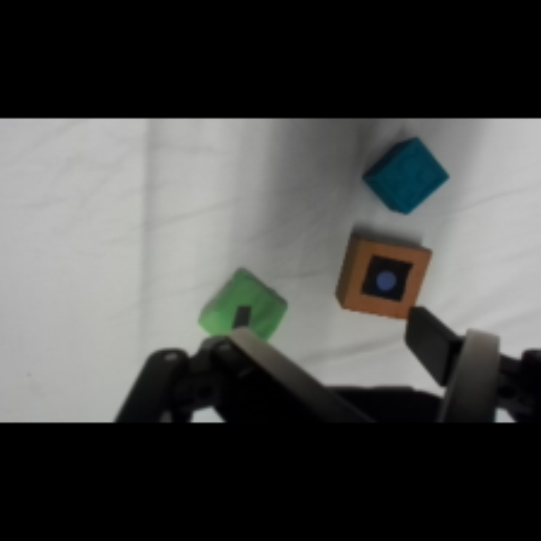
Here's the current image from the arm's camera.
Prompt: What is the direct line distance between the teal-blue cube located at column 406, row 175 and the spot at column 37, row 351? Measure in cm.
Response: 54.2 cm.

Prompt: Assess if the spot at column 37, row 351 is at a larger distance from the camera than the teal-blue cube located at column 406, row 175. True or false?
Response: True.

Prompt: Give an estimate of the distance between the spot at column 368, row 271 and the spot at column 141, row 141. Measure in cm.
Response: 31.4 cm.

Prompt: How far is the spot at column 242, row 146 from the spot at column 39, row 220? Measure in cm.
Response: 27.8 cm.

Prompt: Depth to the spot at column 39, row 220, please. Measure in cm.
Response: 37.5 cm.

